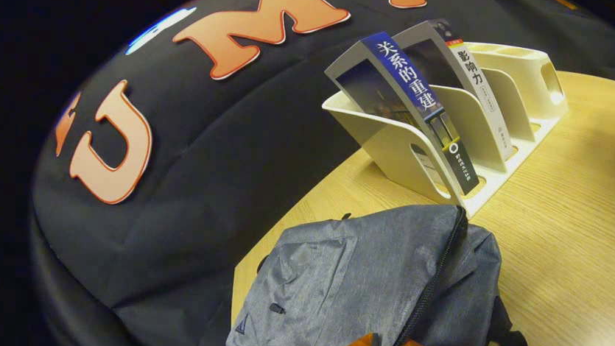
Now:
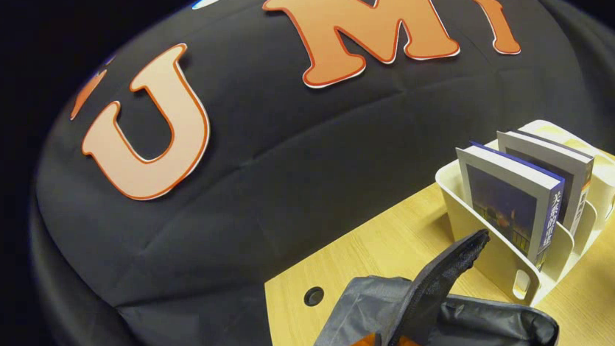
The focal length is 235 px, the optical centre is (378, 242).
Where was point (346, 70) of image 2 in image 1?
[244, 58]
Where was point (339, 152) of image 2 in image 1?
[259, 122]
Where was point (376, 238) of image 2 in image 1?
[320, 197]
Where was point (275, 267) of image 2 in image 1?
[236, 247]
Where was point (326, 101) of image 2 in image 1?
[235, 86]
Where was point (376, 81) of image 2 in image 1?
[274, 59]
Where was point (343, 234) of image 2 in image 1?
[292, 202]
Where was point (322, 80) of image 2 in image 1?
[225, 72]
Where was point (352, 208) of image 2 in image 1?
[291, 174]
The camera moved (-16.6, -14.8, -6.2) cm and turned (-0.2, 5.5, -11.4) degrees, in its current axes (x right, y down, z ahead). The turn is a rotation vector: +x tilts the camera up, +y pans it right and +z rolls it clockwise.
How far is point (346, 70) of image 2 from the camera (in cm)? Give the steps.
Same point in image 1: (244, 58)
Lens distortion: too large to triangulate
Depth by eye ≈ 31.9 cm
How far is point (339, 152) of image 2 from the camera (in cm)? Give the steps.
Same point in image 1: (259, 122)
Lens distortion: too large to triangulate
Depth by eye ≈ 46.2 cm
